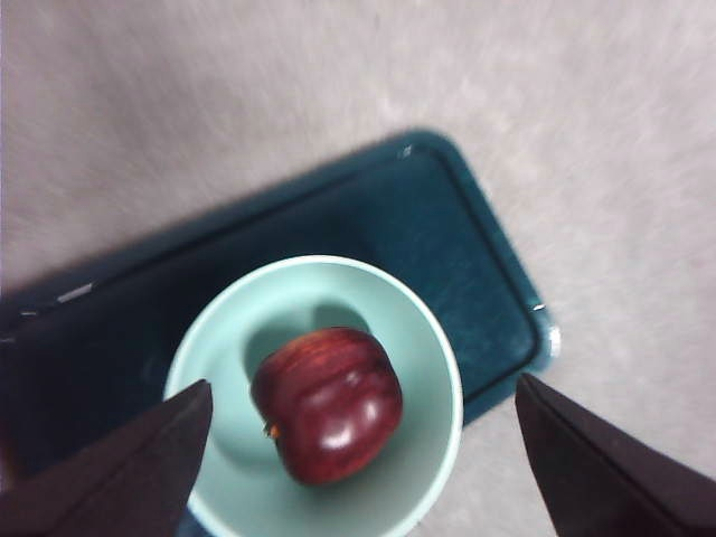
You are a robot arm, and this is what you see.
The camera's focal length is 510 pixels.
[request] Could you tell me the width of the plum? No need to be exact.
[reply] around 6 centimeters
